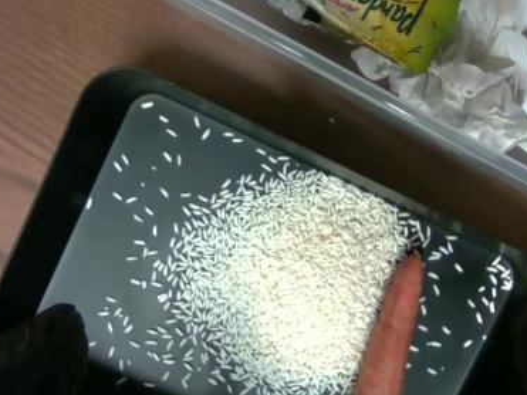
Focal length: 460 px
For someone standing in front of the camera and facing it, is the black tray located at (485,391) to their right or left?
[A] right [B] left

[B] left

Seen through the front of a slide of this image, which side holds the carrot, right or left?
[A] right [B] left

[A] right

